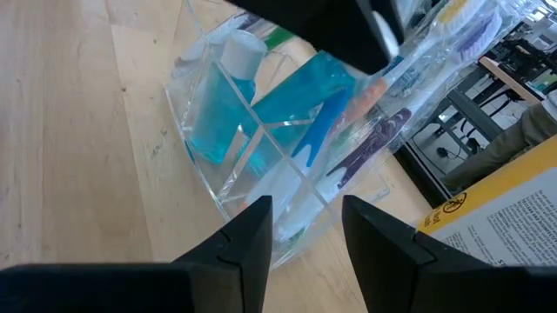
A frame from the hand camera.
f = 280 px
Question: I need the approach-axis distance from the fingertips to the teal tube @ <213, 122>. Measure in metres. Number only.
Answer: 0.079

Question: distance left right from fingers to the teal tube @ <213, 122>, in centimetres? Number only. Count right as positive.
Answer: -5.3

